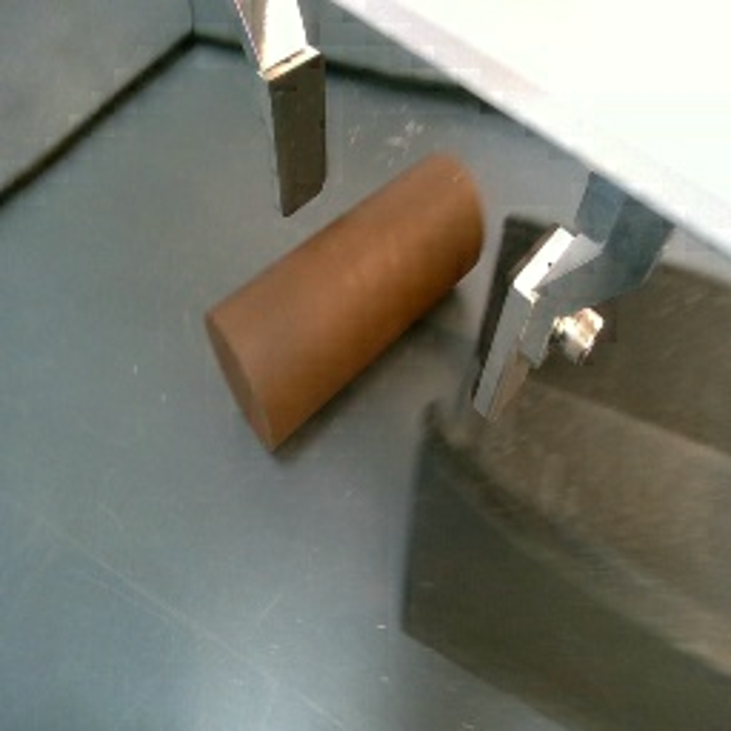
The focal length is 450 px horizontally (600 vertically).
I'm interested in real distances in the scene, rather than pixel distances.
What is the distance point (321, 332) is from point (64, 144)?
0.216 meters

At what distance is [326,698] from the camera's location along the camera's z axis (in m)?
0.119

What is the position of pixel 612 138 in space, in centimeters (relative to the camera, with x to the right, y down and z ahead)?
(3.7, -2.5, 6.3)

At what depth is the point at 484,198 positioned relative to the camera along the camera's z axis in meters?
0.225

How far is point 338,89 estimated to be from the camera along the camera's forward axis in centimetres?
28.6

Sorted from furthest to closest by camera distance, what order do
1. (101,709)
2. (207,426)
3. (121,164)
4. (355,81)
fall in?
(355,81) → (121,164) → (207,426) → (101,709)

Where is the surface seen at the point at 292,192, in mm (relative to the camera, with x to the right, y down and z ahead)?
(-21, -43, 146)

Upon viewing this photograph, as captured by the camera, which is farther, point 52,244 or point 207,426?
point 52,244

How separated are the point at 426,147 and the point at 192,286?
14.0 centimetres

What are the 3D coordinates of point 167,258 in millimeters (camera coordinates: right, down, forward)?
(-90, -39, 210)

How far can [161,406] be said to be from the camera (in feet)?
0.551

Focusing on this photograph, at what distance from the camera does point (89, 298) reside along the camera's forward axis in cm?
19.9

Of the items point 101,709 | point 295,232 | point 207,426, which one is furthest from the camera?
point 295,232

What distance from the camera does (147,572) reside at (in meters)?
0.137

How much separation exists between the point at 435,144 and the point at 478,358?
12.5 centimetres

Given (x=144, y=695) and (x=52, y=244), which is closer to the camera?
(x=144, y=695)

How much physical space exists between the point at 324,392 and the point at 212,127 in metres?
0.183

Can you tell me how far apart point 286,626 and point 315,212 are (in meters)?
0.149

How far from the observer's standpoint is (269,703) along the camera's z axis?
11.9 cm

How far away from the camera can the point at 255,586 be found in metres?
0.134

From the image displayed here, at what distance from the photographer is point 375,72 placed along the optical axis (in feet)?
0.918

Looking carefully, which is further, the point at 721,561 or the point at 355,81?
the point at 355,81

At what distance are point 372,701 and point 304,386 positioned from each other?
0.070m
